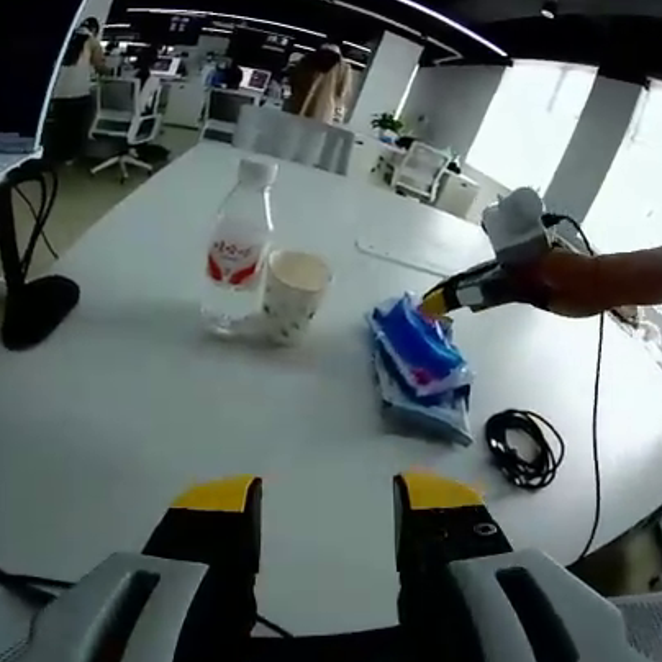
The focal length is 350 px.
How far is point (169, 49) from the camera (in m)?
2.438
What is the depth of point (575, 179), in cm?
239.8
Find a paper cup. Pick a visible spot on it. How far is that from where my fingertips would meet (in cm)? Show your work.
Where the fingertips would meet: pixel (320, 459), depth ≈ 12.4 cm
Paper cup: pixel (287, 292), depth ≈ 31.1 cm
Forward = object depth - fingertip depth = 31.1 - 12.4 = 18.7 cm
Right of the fingertips ≈ -3.4 cm
Down from the fingertips ≈ -8.1 cm
Total distance = sqrt(forward^2 + right^2 + down^2) = sqrt(18.7^2 + (-3.4)^2 + (-8.1)^2) = 20.7 cm
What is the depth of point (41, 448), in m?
0.178
